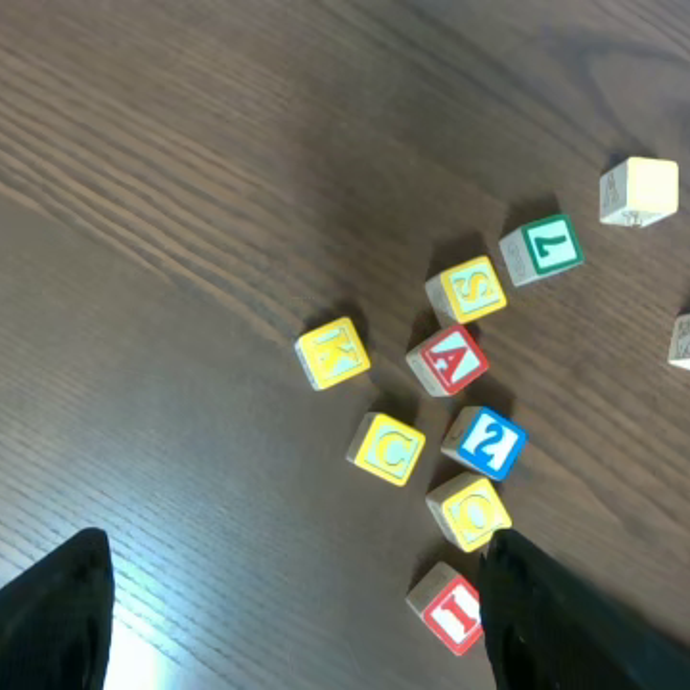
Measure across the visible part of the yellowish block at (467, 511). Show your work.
True span ≈ 3.4 cm
Opposite edges: (440, 528), (496, 495)
Span in pixels = sqrt((496 - 440)^2 + (528 - 495)^2) = 65 px
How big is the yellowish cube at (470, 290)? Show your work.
True span ≈ 3.7 cm
Opposite edges: (434, 306), (497, 279)
Span in pixels = sqrt((497 - 434)^2 + (306 - 279)^2) = 69 px
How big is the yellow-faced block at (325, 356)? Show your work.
True span ≈ 3.4 cm
Opposite edges: (303, 367), (360, 341)
Span in pixels = sqrt((360 - 303)^2 + (367 - 341)^2) = 63 px
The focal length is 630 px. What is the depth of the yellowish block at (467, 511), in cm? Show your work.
Distance from the camera = focal length * true span / span in pixels = 630 * 3.4 / 65 = 33.0 cm
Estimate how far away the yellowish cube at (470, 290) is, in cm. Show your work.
Distance from the camera = focal length * true span / span in pixels = 630 * 3.7 / 69 = 33.8 cm
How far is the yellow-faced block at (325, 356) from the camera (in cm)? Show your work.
Distance from the camera = focal length * true span / span in pixels = 630 * 3.4 / 63 = 34.0 cm
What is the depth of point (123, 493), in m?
0.343
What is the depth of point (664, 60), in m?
0.395
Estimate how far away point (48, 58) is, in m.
0.364
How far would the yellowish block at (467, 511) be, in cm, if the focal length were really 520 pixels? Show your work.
Distance from the camera = focal length * true span / span in pixels = 520 * 3.4 / 65 = 27.2 cm
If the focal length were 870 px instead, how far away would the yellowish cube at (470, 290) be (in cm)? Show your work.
Distance from the camera = focal length * true span / span in pixels = 870 * 3.7 / 69 = 46.7 cm
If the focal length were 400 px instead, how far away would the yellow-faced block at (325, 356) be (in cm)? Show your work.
Distance from the camera = focal length * true span / span in pixels = 400 * 3.4 / 63 = 21.6 cm
